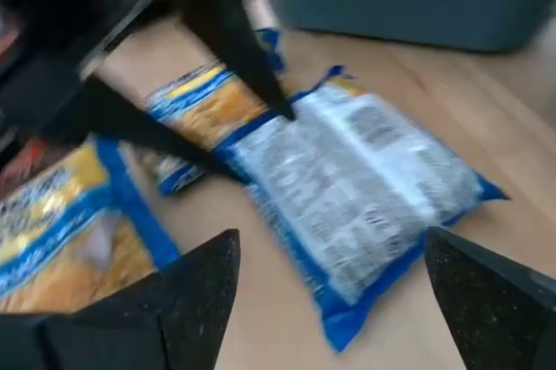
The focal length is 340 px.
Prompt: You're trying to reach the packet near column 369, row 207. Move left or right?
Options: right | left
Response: right

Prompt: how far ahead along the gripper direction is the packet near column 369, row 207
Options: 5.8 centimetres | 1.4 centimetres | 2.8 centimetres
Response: 5.8 centimetres

